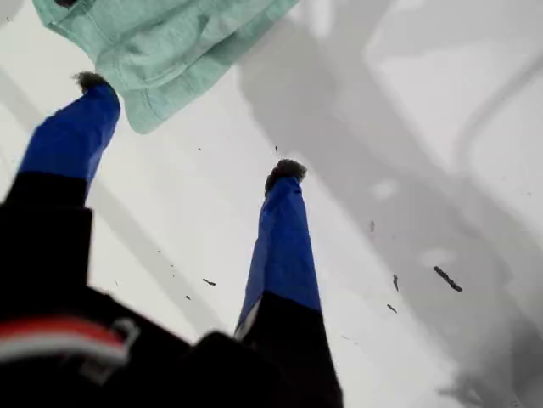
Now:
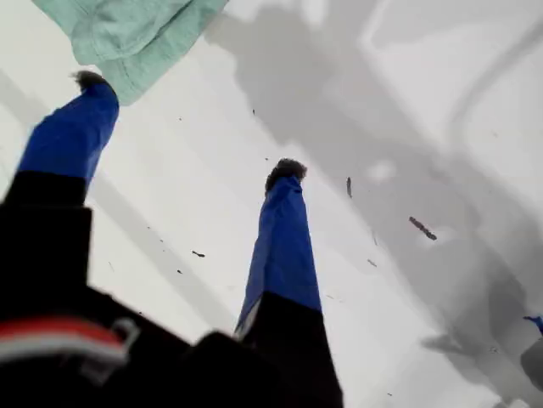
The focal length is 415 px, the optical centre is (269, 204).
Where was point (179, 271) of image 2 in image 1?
[188, 297]
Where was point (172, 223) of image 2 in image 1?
[184, 249]
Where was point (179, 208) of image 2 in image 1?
[192, 236]
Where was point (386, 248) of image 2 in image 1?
[408, 295]
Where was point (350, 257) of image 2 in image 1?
[369, 300]
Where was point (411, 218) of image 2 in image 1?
[436, 267]
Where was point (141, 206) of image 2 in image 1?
[153, 231]
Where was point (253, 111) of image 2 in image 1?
[276, 149]
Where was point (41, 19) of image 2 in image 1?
[63, 41]
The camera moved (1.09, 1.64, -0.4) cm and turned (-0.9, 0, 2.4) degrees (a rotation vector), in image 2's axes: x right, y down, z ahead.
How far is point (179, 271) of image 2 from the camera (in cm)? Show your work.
Same point in image 1: (188, 297)
Lens distortion: small
With the camera's turn undone = (188, 297) rotated by (0.9, 0, -2.4) degrees = (192, 293)
Shift in y = 293 - 271 = 22 px
Pixels from centre = 293 - 204 = 89 px
Depth = (focal length × move down - pixels from centre × move ahead) / shift = (415 × 1.64 - 89 × (-0.4)) / 22 = (680.6 - (-35.6)) / 22 = 716.2 / 22 = 32.6 cm
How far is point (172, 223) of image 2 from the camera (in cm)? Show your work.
Same point in image 1: (184, 249)
Lens distortion: small
With the camera's turn undone = (184, 249) rotated by (0.9, 0, -2.4) degrees = (186, 246)
Shift in y = 246 - 223 = 23 px
Pixels from centre = 246 - 204 = 42 px
Depth = (focal length × move down - pixels from centre × move ahead) / shift = (415 × 1.64 - 42 × (-0.4)) / 23 = (680.6 - (-16.8)) / 23 = 697.4 / 23 = 30.3 cm
